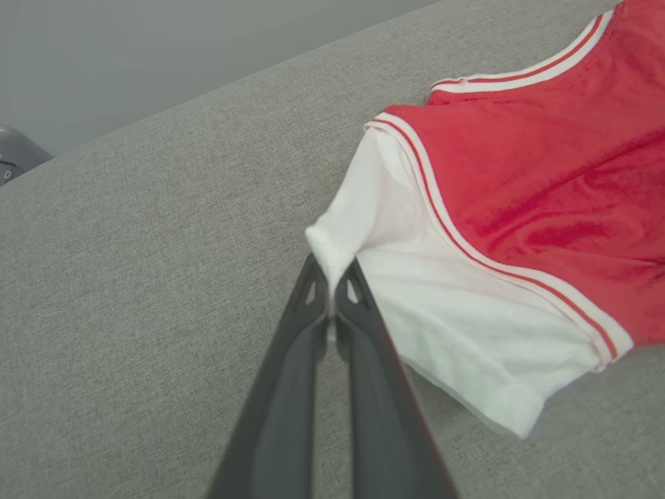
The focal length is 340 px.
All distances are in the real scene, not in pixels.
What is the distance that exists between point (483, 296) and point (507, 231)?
0.231 feet

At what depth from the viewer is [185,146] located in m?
0.233

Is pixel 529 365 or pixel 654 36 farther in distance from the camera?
pixel 654 36

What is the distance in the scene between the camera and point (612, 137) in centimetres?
19.7

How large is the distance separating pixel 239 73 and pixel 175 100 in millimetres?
100

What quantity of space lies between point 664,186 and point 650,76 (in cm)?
8.6

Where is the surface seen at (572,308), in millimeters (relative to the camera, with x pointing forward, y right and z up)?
(145, 101, -25)

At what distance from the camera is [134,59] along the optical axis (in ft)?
1.298

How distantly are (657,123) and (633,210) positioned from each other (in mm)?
57

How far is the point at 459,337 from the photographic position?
0.126 m

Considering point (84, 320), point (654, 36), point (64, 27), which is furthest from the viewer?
point (64, 27)

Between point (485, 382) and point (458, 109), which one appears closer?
point (485, 382)

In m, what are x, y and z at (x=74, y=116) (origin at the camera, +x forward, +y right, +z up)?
(0.431, -0.353, 0.182)

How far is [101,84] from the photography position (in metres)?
0.407

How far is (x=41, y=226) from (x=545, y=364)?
11.73 inches

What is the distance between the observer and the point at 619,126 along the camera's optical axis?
0.200 metres

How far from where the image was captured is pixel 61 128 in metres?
0.438

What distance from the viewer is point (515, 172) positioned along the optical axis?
0.196 meters

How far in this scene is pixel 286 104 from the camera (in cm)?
24.2

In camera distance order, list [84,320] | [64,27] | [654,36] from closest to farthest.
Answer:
[84,320] → [654,36] → [64,27]

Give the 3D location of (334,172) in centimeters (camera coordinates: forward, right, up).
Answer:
(21.2, 0.1, 4.9)

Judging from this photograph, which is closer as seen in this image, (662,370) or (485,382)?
(485,382)
